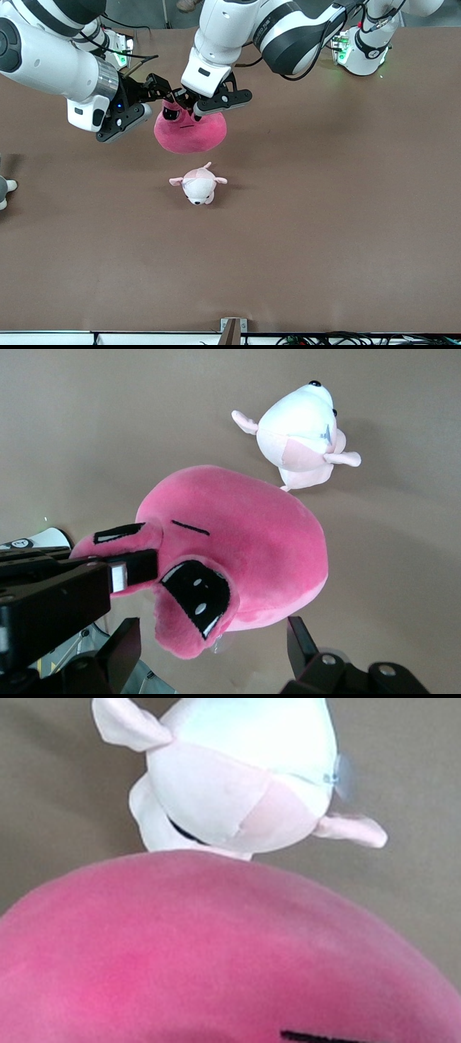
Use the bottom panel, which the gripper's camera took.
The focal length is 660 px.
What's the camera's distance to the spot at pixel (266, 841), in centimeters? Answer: 37.4 centimeters
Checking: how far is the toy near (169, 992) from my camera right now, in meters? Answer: 0.173 meters
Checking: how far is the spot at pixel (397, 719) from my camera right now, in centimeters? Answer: 52.2 centimeters
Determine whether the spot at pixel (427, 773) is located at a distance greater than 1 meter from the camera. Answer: no
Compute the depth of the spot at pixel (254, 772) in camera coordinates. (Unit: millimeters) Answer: 347 millimeters
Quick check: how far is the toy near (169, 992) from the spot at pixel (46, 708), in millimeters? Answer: 345 millimeters
